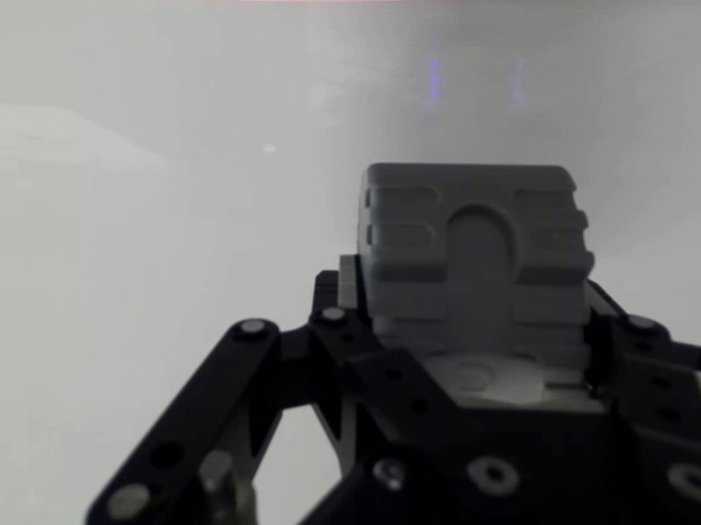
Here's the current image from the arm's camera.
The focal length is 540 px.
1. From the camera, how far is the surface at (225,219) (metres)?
0.331 m, roughly.
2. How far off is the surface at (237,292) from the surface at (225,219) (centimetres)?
About 4.7 cm apart.
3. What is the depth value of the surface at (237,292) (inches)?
Roughly 13.3 in from the viewpoint.
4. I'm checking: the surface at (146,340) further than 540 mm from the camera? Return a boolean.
False
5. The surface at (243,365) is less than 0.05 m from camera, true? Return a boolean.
False
